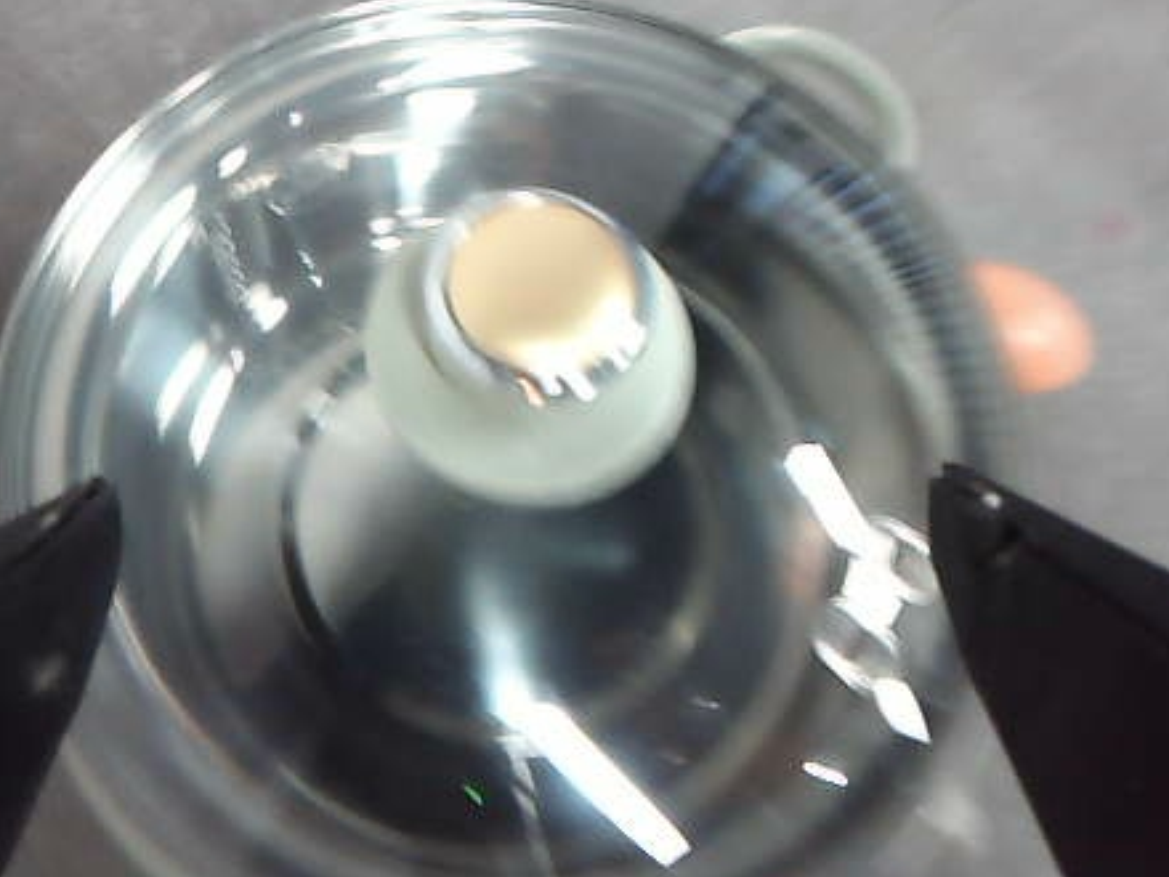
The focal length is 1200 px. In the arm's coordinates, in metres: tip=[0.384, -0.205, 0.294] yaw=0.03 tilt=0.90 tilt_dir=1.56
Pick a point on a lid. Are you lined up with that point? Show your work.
Lid: at (522, 373)
Spot straight below the gripper: (484, 822)
Error right in the image ≈ 0.004 m
Error up in the image ≈ 0.058 m
Image right, in the arm's axes = (cos(yaw), sin(yaw)) = (cos(0.03), sin(0.03)) = (1.000, 0.030)
Image up, in the arm's axes = (-sin(yaw), cos(yaw)) = (-0.030, 1.000)
Move = error right × image right + error up × image up = 0.004 × (1.000, 0.030) + 0.058 × (-0.030, 1.000) = (0.002, 0.058) m
Target = tip + move = (0.384, -0.205) + (0.002, 0.058) = (0.386, -0.147) m
Length of the move = √(0.002² + 0.058²) = 0.058 m
Lined up (within 0.02 m)? 0.058 ≥ 0.02, so no
